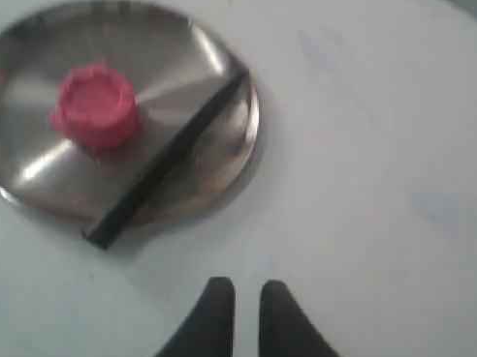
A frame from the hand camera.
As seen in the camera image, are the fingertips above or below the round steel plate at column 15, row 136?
below
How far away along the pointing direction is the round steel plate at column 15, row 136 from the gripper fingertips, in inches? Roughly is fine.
14
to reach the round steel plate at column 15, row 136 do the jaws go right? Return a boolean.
false
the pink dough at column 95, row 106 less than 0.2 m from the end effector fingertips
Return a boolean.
false
